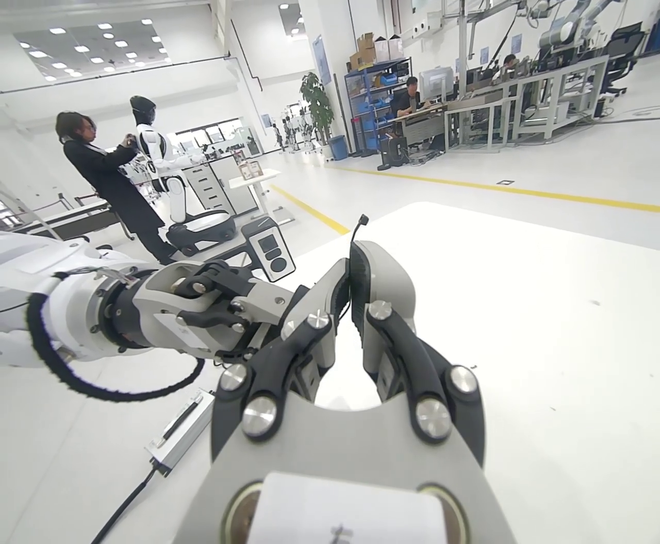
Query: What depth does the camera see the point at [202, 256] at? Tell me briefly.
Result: It's about 267 centimeters away.
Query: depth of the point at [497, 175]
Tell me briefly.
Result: Roughly 262 centimeters.
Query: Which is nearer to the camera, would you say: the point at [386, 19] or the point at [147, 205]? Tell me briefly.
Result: I'd say the point at [147, 205].
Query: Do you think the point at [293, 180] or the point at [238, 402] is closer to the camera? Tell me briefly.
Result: Pretty sure it's the point at [238, 402].
